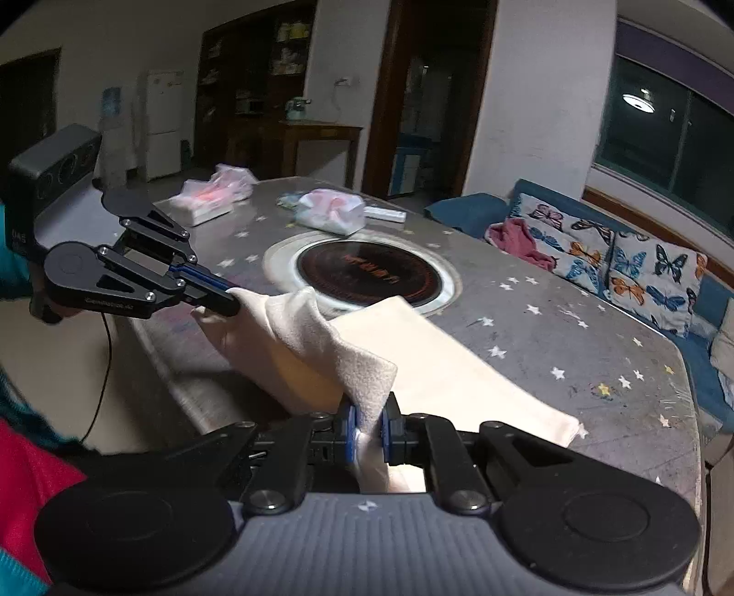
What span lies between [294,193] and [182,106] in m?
4.180

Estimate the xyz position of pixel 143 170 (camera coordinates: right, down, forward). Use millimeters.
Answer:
(-2791, -1820, 3266)

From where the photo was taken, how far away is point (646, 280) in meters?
1.384

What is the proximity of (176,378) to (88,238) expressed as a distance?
167mm

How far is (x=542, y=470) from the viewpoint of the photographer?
0.200 ft

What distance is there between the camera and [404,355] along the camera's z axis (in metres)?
0.366

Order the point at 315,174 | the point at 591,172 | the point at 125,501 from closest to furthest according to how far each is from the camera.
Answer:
the point at 125,501 < the point at 591,172 < the point at 315,174

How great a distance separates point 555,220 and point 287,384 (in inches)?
75.27

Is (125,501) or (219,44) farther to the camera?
(219,44)

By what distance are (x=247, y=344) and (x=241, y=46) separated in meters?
4.725

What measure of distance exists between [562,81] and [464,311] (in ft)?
6.689

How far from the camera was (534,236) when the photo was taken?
1.656 metres

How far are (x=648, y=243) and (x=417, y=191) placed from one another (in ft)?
9.373

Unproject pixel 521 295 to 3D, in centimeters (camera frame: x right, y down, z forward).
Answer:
(26.6, -3.7, 54.7)

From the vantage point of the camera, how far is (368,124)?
2450 mm

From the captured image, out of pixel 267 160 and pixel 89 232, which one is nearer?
pixel 89 232

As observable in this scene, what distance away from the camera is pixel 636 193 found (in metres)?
1.758

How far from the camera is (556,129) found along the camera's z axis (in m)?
1.634

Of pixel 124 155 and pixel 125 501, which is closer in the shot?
pixel 125 501

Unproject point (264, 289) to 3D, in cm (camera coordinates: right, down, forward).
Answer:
(-14.1, -3.7, 44.7)

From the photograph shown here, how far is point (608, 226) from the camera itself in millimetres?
1541

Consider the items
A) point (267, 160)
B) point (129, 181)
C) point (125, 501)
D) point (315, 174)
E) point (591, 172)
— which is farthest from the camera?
point (129, 181)

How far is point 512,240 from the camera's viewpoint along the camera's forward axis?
1.522 meters
